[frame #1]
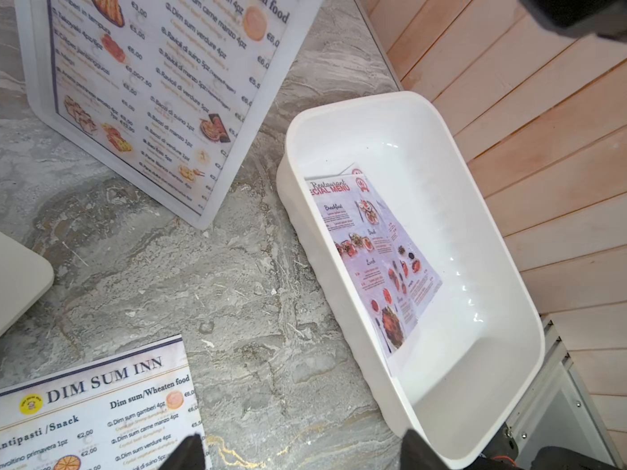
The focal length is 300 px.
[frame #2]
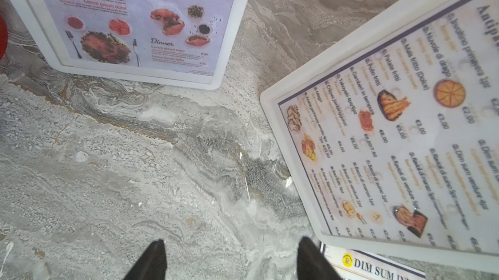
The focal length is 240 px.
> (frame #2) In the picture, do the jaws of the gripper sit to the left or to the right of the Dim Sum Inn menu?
left
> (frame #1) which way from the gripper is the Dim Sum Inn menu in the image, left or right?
left
